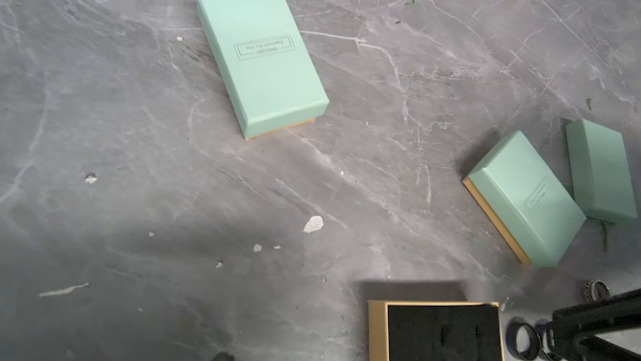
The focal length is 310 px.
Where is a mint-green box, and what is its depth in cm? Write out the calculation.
Location: (271, 79)
Edge pixels: (220, 69), (301, 39)
Apparent span = √((301 − 220)² + (69 − 39)²) = 86 px
Real span ≈ 5.0 cm
Depth = focal length × real span ÷ apparent span = 310 × 5.0 ÷ 86 = 18.0 cm
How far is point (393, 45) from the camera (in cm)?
24.9
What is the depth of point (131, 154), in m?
0.170
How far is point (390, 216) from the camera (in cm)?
21.0
